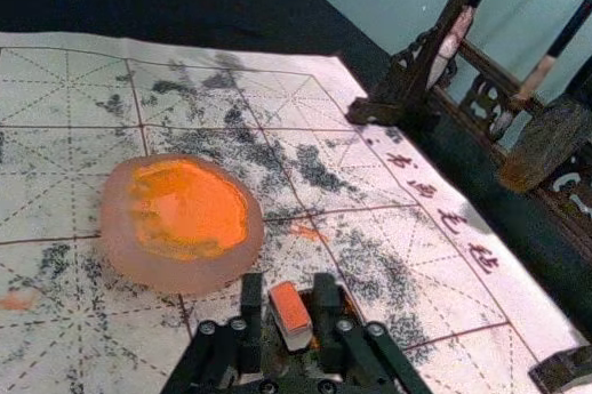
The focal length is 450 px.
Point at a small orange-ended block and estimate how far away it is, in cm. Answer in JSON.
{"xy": [290, 315], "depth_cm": 15.0}
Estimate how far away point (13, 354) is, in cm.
18.9
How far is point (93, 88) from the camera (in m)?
0.356
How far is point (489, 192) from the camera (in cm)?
39.3
